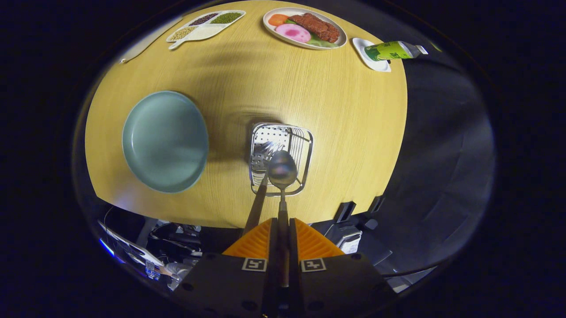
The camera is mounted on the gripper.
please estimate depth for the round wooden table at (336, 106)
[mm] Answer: 267 mm
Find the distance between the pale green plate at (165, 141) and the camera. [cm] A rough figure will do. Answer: 19 cm
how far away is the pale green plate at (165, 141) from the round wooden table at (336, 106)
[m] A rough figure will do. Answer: 0.35 m
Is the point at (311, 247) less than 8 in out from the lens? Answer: Yes
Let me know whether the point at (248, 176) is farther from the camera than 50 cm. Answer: No
